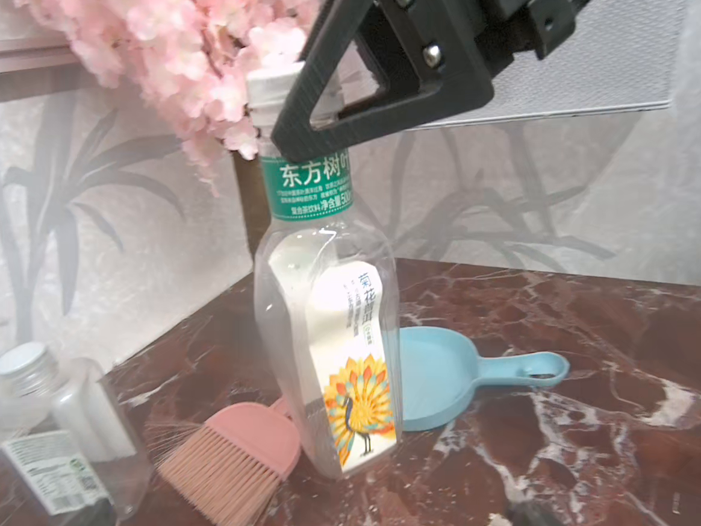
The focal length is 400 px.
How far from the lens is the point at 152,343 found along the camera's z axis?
0.596m

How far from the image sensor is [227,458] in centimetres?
37.3

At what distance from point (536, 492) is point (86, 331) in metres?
0.589

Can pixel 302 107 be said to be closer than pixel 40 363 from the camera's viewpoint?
Yes

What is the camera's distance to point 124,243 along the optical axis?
0.603m

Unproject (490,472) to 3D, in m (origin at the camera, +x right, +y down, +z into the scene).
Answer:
(0.115, 0.164, 0.340)

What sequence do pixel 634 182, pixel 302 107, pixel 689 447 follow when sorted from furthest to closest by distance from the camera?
1. pixel 634 182
2. pixel 689 447
3. pixel 302 107

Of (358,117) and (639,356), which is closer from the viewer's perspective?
(358,117)

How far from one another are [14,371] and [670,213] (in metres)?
0.749

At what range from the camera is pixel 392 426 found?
0.787 ft

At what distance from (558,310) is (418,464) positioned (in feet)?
0.930

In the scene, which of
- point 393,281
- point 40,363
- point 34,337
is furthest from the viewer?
point 34,337

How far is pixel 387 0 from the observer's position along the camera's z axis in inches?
5.83

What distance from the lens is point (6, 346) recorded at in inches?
18.54

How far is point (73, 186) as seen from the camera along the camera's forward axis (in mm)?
536

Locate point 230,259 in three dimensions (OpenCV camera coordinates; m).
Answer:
(-0.242, -0.004, 0.792)

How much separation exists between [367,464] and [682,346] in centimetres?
38.7

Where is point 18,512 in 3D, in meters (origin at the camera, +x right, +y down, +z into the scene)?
(-0.330, 0.232, 0.353)

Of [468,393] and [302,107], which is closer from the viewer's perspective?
[302,107]

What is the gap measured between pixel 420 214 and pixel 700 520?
0.544m

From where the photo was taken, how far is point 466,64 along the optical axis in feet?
0.493

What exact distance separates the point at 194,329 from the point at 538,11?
0.592 meters

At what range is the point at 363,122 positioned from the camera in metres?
0.162
